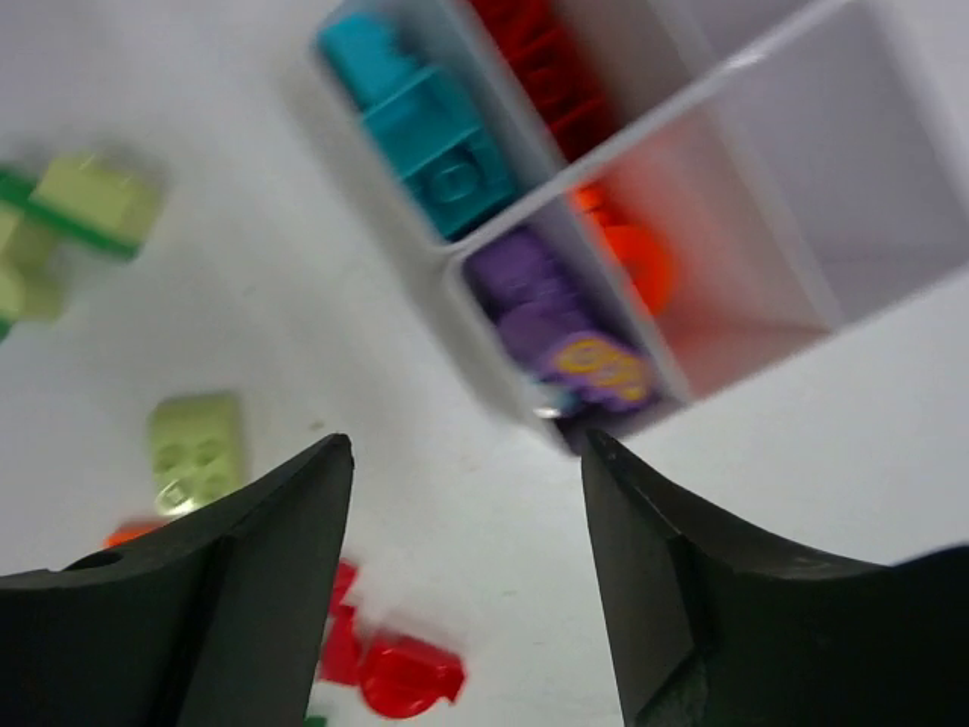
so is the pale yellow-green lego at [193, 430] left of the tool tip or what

Yes.

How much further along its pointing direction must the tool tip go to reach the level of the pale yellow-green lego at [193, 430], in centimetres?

Still 6.7 cm.

